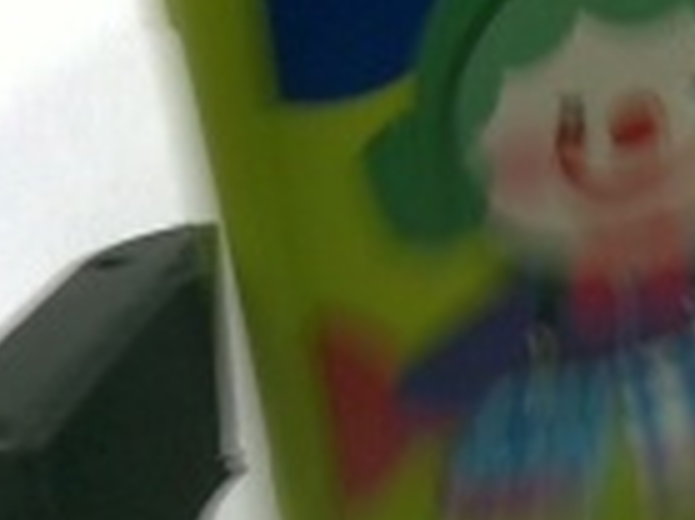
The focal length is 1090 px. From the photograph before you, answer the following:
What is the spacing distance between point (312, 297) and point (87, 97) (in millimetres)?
147

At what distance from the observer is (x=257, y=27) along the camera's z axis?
9.1 cm

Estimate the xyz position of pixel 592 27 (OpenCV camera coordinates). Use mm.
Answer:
(21, -20, 89)

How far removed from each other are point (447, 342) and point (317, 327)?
17 millimetres

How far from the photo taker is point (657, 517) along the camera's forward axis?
0.128 meters

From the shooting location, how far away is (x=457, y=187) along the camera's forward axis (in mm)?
98

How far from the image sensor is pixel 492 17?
0.087 metres

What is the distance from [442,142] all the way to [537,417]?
0.118ft

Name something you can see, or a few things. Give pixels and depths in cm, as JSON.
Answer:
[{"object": "green case", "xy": [607, 87], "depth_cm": 9.3}]

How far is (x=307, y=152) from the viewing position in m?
0.096

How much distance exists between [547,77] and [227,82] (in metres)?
0.027

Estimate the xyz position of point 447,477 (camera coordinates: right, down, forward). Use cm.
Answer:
(1.1, 2.4, 11.9)

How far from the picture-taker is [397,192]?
98 mm

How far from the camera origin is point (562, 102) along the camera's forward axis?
93mm

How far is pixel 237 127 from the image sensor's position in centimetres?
9.5
